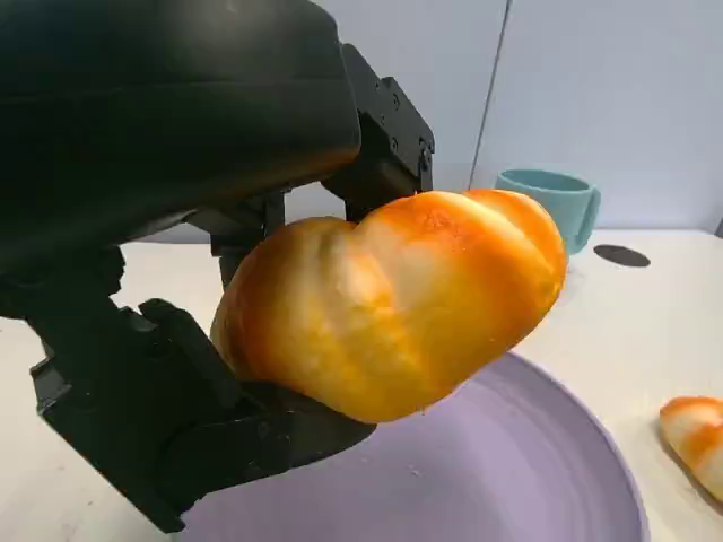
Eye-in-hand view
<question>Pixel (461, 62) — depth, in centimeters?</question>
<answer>approximately 39.1 cm</answer>
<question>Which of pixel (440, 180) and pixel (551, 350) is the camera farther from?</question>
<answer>pixel (440, 180)</answer>
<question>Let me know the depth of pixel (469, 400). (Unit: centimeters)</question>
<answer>approximately 26.0 cm</answer>
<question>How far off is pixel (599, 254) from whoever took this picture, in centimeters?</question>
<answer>approximately 47.9 cm</answer>
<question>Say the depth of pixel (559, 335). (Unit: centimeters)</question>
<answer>approximately 33.7 cm</answer>
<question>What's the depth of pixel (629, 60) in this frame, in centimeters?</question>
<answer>approximately 42.2 cm</answer>
